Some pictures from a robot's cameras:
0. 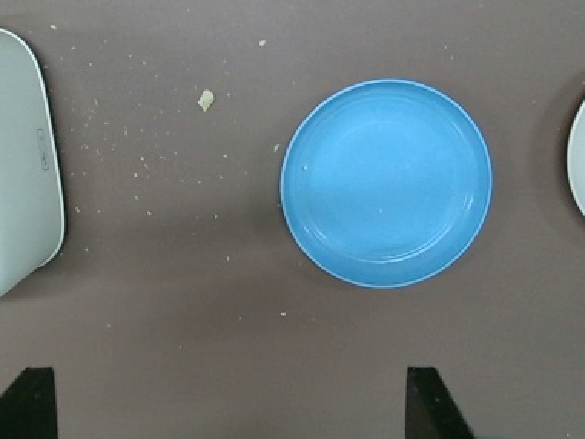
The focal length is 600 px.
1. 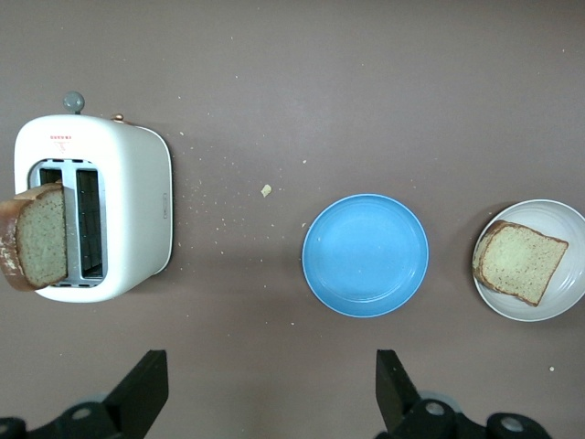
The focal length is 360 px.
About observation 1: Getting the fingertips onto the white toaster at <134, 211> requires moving 7.3 inches to the left, 2.1 inches up and 10.5 inches forward.
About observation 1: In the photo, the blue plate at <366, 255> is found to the right of the gripper.
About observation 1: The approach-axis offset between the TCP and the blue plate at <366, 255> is 16.0 inches.
